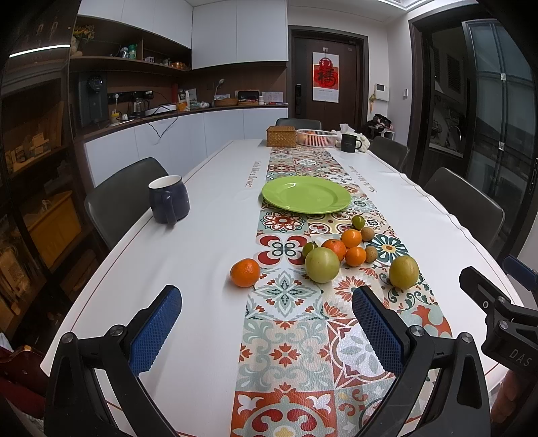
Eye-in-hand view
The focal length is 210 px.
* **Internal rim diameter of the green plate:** 19.1 centimetres
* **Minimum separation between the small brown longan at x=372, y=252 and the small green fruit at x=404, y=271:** 3.9 centimetres
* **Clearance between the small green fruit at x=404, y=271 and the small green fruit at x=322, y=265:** 7.9 centimetres
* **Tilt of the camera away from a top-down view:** 59°
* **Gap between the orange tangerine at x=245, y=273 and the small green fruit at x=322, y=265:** 6.0 centimetres
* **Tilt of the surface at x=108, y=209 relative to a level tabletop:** 59°
